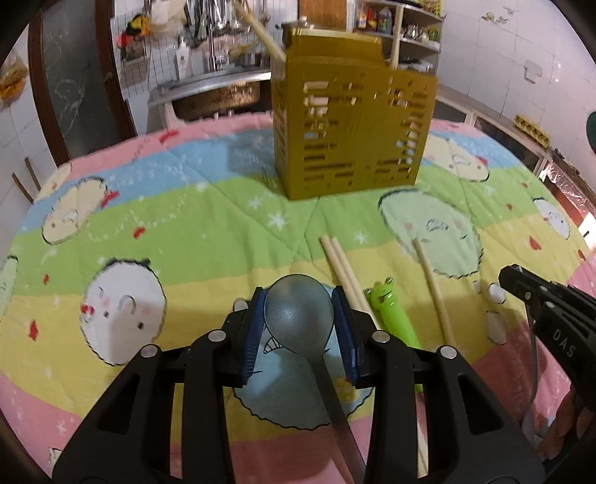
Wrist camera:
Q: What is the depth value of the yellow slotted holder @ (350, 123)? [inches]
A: 6.8 in
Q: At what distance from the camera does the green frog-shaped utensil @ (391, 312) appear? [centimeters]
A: 13.3 cm
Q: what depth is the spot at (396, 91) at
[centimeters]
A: 15.8 cm
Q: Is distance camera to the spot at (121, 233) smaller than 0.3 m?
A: Yes
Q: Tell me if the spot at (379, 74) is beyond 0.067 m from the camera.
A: Yes
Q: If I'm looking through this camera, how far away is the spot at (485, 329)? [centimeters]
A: 12.4 cm
